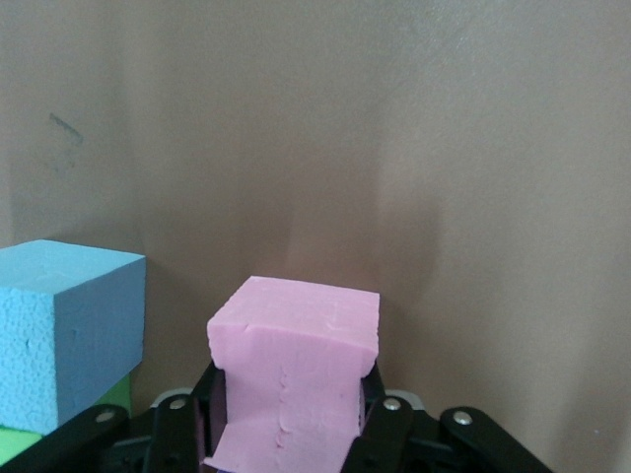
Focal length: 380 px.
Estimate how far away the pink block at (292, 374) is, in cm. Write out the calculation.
Actual size ≈ 5.1 cm
Endpoints: (226, 374), (366, 374)
Apparent size = 366 − 226 = 140 px
Depth = focal length × actual size / apparent size = 380 × 5.1 / 140 = 13.8 cm
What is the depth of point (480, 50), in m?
0.160
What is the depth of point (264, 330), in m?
0.134
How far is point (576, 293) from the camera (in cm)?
17.4
